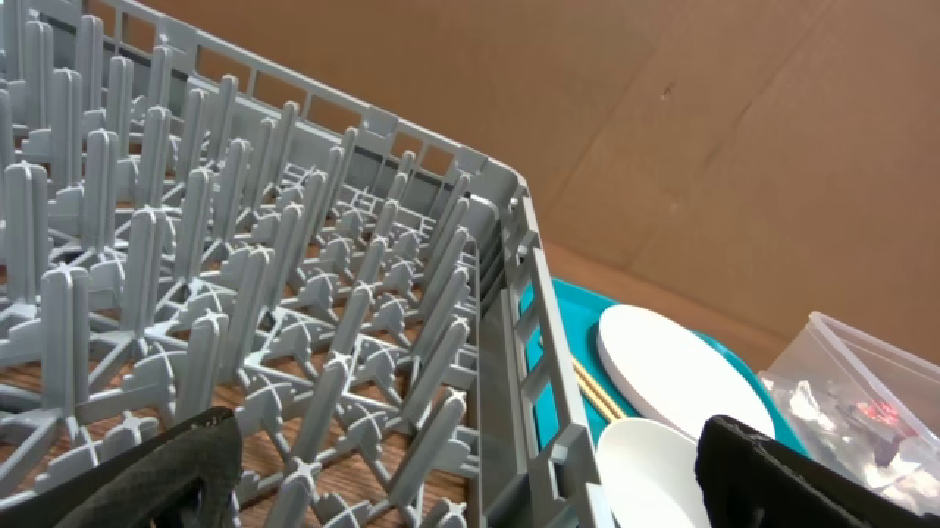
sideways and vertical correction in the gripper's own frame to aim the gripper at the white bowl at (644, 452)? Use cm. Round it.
The in-plane displacement from the gripper axis to the white bowl at (644, 452) amounts to 12 cm to the right and 19 cm down.

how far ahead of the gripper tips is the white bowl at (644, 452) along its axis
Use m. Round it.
About 0.17 m along the axis.

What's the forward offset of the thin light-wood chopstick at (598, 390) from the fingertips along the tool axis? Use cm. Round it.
24 cm ahead.

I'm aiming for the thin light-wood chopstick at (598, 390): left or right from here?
That's right.

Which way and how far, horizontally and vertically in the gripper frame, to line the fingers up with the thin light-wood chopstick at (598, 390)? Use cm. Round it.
Shift 10 cm to the right and 20 cm down.

